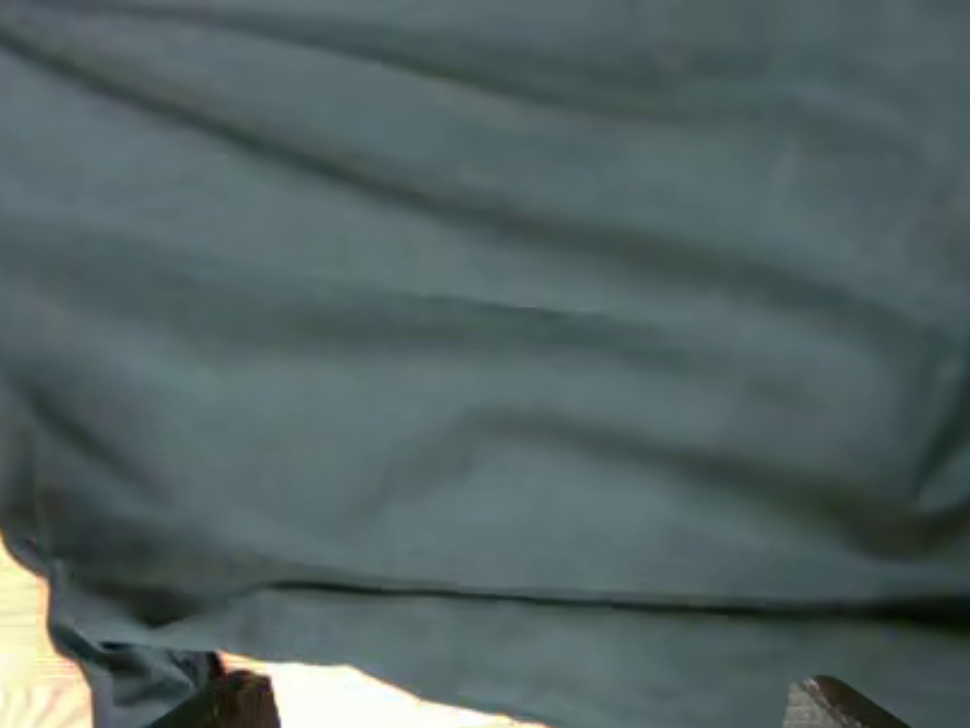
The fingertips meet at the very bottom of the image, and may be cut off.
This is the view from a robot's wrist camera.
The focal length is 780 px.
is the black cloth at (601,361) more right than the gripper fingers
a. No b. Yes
b
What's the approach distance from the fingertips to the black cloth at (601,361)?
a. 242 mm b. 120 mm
b
